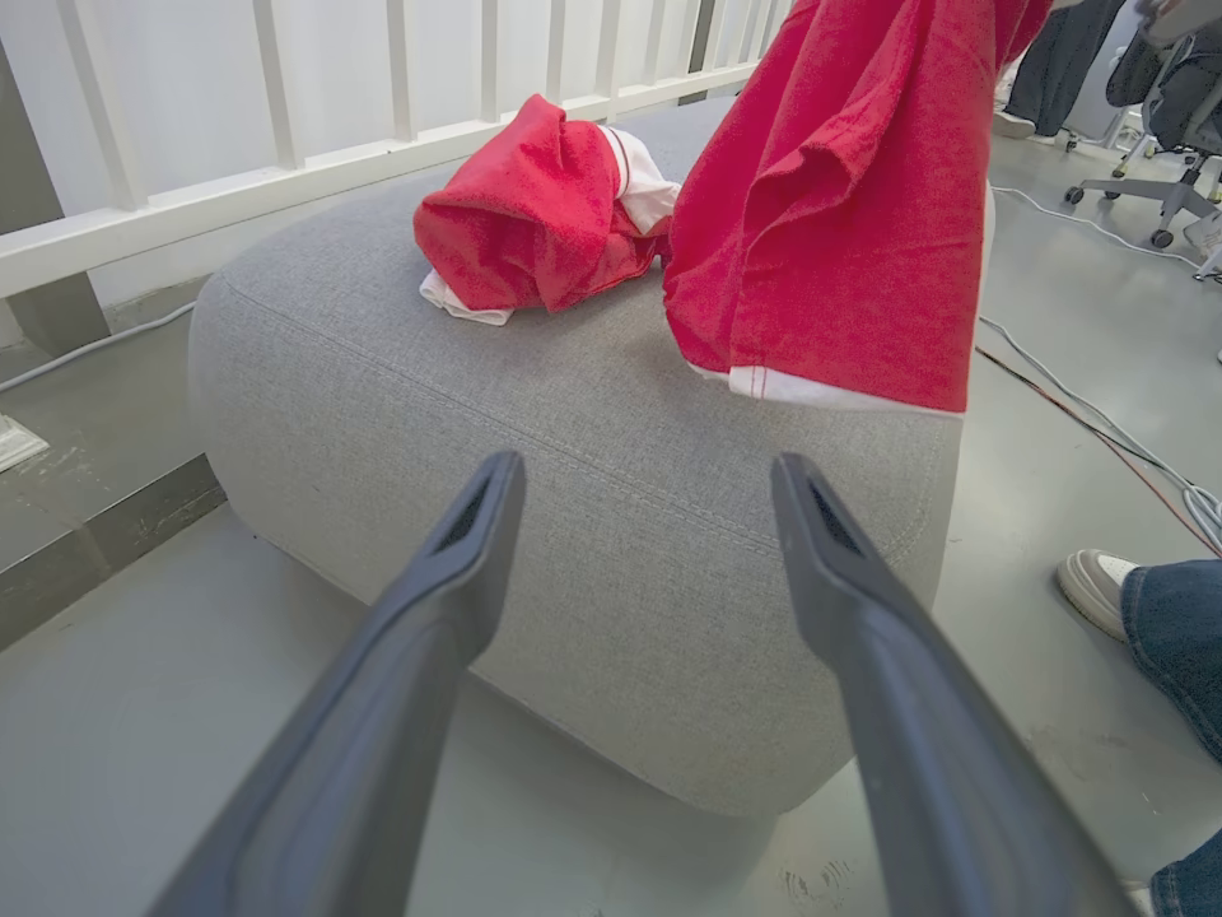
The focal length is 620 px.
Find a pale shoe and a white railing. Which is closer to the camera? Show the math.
Pale shoe: pixel (1091, 591), depth ≈ 72.0 cm
White railing: pixel (131, 217), depth ≈ 59.5 cm
Depths: 59.5 < 72.0
Closer: white railing
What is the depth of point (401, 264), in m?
0.42
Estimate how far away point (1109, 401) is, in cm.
118.7
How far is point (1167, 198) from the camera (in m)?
2.24
